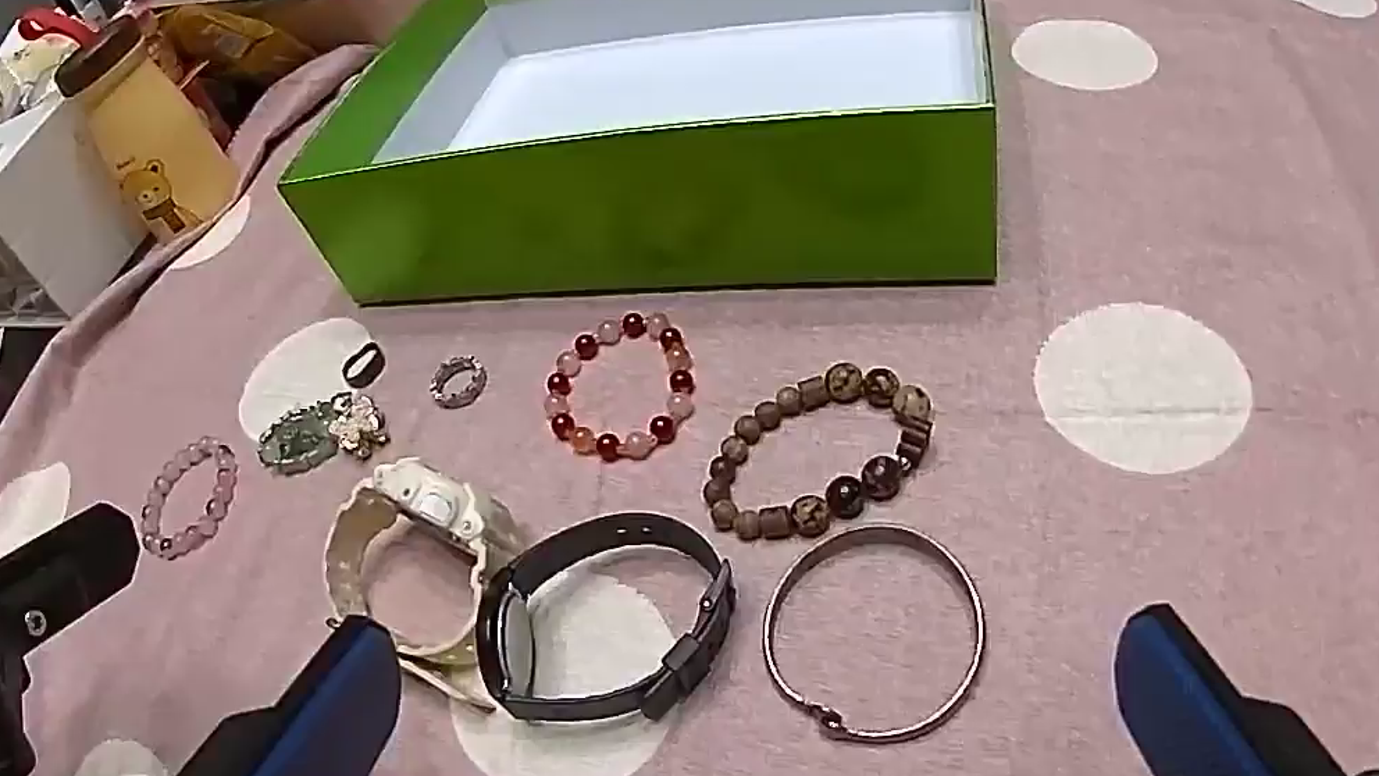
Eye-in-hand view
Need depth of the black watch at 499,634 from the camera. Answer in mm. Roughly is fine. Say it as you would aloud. Two hundred twelve millimetres.
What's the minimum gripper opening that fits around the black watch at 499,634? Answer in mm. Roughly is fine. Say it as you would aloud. Sixty-seven millimetres.
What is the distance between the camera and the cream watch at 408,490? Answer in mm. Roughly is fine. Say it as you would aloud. Two hundred thirty-one millimetres.
